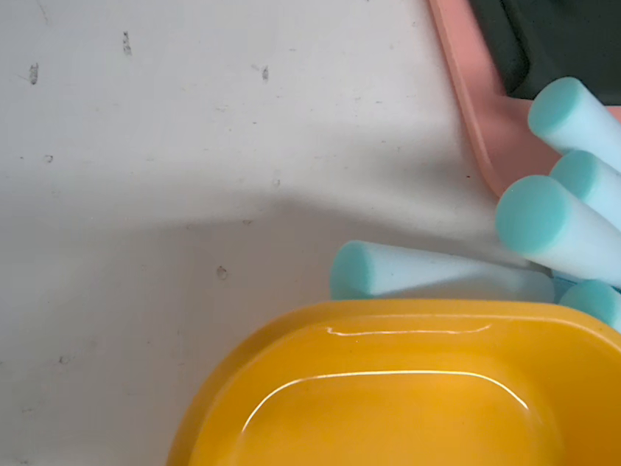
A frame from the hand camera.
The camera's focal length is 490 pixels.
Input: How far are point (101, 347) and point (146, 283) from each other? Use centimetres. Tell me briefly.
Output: Going straight from point (101, 347) to point (146, 283) covers 2.7 centimeters.
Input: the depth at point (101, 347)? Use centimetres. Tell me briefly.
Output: Point (101, 347) lies at roughly 19.6 centimeters from the camera.
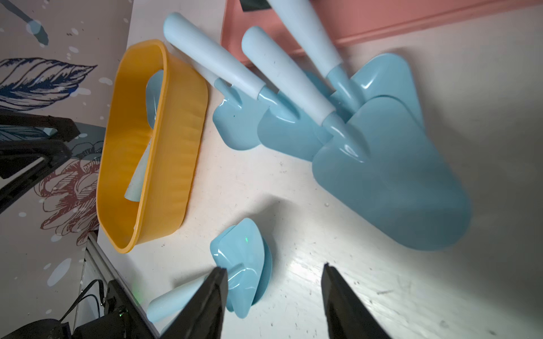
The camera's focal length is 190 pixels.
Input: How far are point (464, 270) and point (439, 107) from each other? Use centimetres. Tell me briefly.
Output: Going straight from point (464, 270) to point (439, 107) covers 9.4 centimeters.
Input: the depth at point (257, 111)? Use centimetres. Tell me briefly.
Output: Point (257, 111) lies at roughly 20.6 centimeters from the camera.
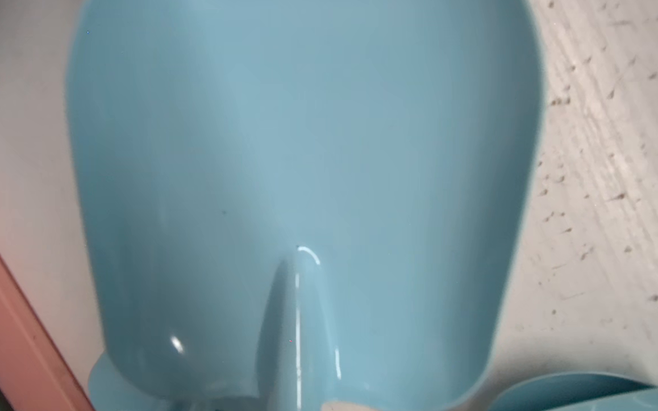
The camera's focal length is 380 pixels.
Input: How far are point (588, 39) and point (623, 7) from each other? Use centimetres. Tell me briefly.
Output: Going straight from point (588, 39) to point (623, 7) covers 1.2 centimeters.
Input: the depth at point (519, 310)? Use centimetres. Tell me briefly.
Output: Point (519, 310) lies at roughly 15.2 centimeters from the camera.
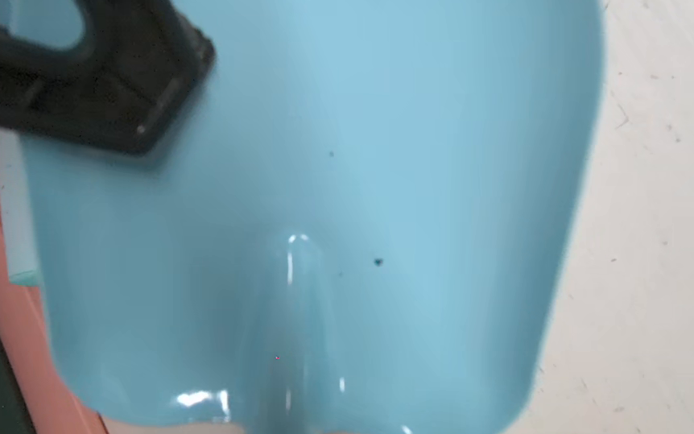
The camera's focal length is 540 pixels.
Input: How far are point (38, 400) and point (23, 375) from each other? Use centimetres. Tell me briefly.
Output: Going straight from point (38, 400) to point (23, 375) covers 1.6 centimeters.
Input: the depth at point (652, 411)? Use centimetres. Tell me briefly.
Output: Point (652, 411) lies at roughly 18.6 centimeters from the camera.
